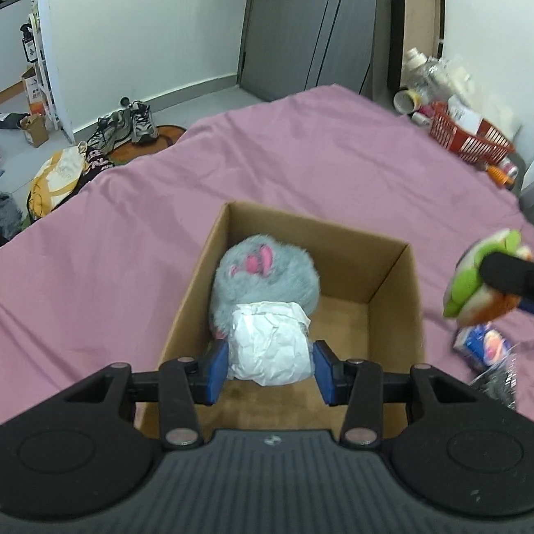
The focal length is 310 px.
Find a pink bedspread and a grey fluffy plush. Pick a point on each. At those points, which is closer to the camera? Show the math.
Pink bedspread: pixel (87, 290), depth ~ 26.9 cm
Grey fluffy plush: pixel (292, 279), depth ~ 22.4 cm
Comparison: 22.4 < 26.9
Answer: grey fluffy plush
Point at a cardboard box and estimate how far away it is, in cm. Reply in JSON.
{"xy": [37, 97], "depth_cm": 102.1}
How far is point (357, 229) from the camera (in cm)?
23.0
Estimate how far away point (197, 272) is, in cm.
19.2
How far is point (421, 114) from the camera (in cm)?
63.2
